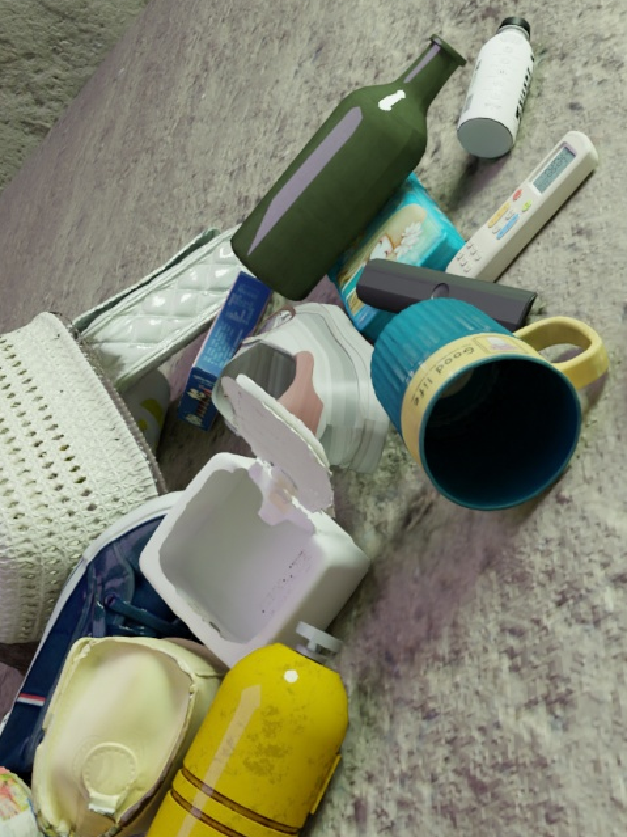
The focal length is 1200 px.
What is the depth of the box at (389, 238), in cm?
89.6
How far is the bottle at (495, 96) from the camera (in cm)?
85.5
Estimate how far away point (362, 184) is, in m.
0.82
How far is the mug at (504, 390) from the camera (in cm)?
62.9
